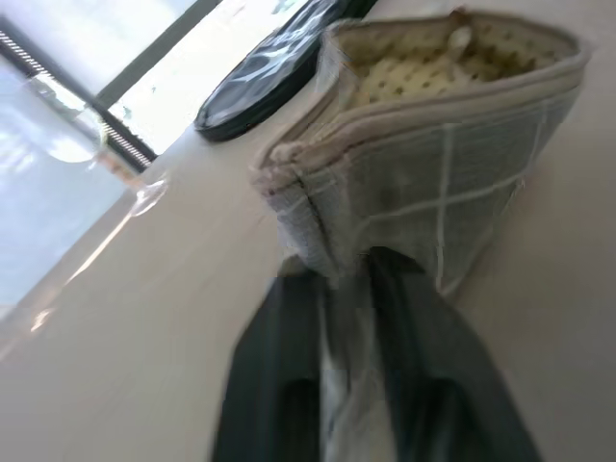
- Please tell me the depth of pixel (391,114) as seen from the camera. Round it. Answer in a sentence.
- The z-distance from the camera to pixel (391,114) is 7 centimetres.
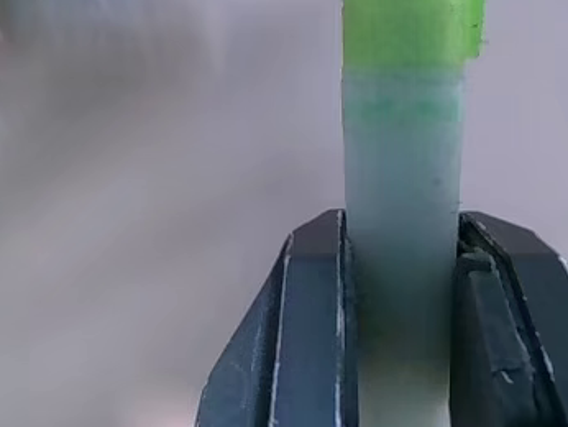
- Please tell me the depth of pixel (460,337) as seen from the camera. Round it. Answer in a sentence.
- The z-distance from the camera to pixel (460,337) is 8 centimetres.
